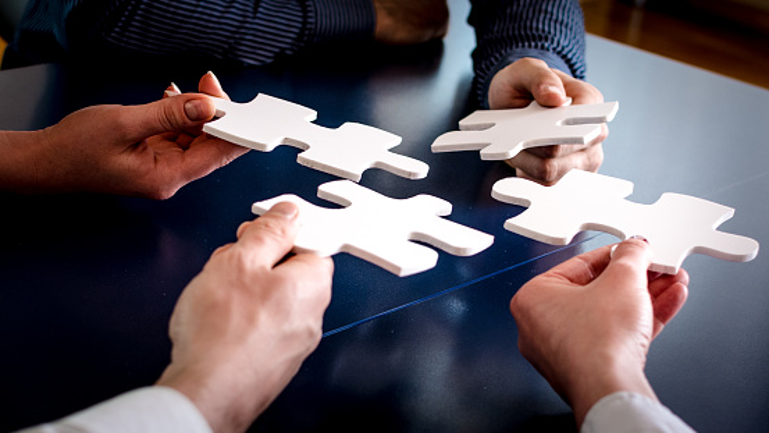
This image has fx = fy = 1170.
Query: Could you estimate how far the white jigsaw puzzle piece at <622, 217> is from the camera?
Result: 0.829 metres
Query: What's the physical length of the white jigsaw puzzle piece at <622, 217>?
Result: 0.190 metres
